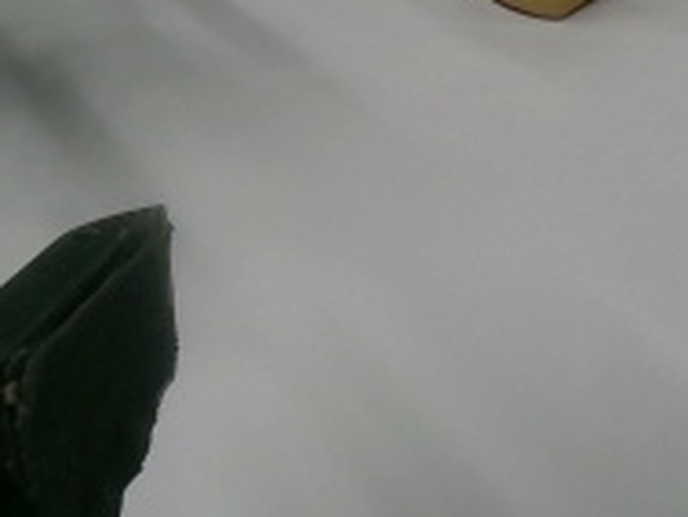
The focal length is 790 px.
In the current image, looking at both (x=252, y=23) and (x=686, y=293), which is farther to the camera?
(x=252, y=23)

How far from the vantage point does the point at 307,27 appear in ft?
1.27

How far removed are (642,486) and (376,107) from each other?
0.623 ft

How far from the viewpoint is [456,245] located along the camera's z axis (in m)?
0.27

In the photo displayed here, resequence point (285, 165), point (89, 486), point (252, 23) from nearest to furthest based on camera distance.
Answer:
point (89, 486) → point (285, 165) → point (252, 23)

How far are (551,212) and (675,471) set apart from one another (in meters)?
0.10

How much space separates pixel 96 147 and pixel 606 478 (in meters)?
0.25

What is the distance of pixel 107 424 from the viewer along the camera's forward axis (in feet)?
0.26

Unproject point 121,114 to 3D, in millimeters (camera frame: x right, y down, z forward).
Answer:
(-100, -65, 363)

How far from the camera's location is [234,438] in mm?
237

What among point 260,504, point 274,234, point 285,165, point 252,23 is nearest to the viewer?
point 260,504

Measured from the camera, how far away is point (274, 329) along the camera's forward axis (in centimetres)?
26.2

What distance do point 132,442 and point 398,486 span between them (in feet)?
0.47

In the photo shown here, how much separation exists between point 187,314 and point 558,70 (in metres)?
0.18

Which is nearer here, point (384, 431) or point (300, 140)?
point (384, 431)

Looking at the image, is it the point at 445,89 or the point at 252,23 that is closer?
the point at 445,89

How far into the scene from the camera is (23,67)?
408mm

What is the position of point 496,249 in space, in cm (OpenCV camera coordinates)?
(5.2, -0.3, 26.7)

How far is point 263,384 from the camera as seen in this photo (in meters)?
0.25

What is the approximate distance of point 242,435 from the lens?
237 mm

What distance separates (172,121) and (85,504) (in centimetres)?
29.2

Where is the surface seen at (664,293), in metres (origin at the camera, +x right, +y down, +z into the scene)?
(0.100, 0.011, 0.242)

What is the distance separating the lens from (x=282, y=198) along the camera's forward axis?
0.998ft
